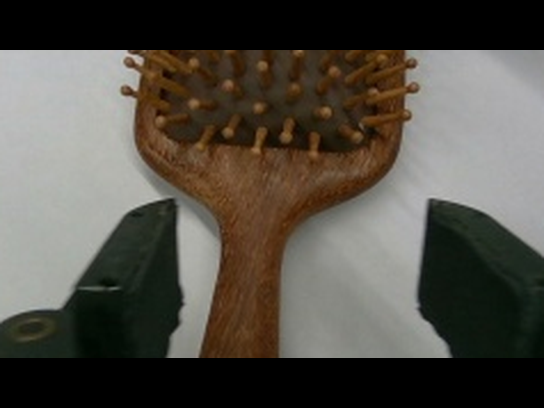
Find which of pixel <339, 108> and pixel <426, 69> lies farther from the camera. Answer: Pixel <426, 69> is further away.
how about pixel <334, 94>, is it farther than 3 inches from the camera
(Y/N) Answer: Y
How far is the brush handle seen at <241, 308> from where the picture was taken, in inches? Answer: The brush handle seen at <241, 308> sits about 5.1 inches away.
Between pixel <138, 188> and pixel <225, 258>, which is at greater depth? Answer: Looks like pixel <138, 188>.
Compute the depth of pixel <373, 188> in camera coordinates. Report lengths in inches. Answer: I'd say 6.3 inches.
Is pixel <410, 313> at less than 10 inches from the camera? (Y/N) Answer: Y
